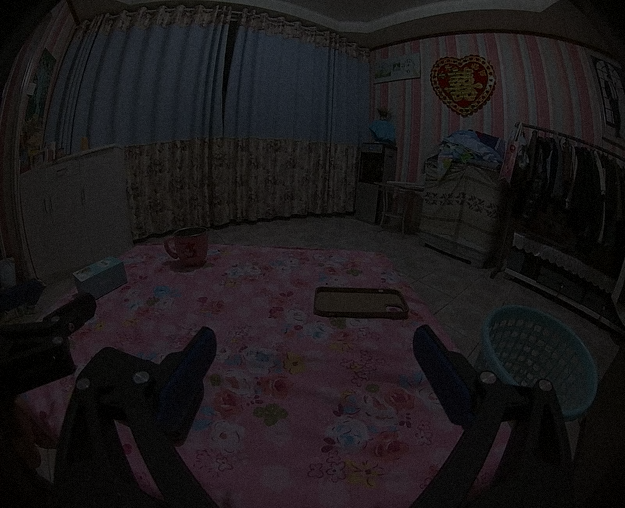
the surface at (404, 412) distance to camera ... 0.19 metres
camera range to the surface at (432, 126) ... 2.25 metres
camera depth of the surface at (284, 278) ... 0.45 metres
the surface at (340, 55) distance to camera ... 2.36 metres
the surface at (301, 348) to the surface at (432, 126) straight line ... 2.91 metres
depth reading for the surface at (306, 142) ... 2.63 metres
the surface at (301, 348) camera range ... 0.27 metres
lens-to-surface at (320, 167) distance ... 2.84 metres
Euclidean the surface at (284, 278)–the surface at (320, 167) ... 2.64 metres
